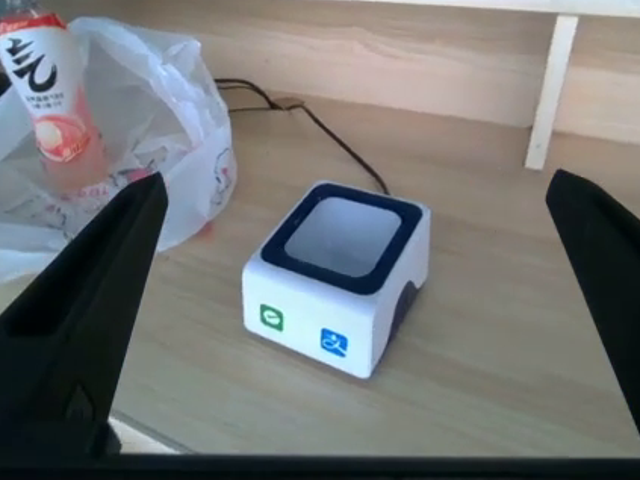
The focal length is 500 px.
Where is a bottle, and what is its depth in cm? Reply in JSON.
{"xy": [35, 43], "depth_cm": 43.7}
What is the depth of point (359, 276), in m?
0.306
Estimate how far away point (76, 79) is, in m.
0.476
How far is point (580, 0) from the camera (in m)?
0.422
